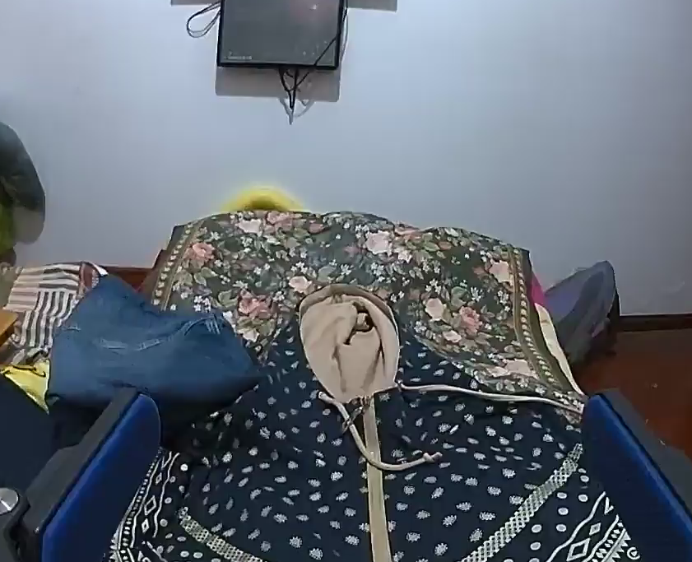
The estimated depth of pixel (163, 405) from the camera is 0.49 m.
The depth of pixel (407, 230) is 1.02 m.
The z-distance from the camera to pixel (638, 6) is 1.51 m.
Looking at pixel (222, 105) and pixel (280, 545), the one further back is pixel (222, 105).
Comparing pixel (638, 264) and pixel (33, 39), the smaller distance from the camera belongs to pixel (33, 39).
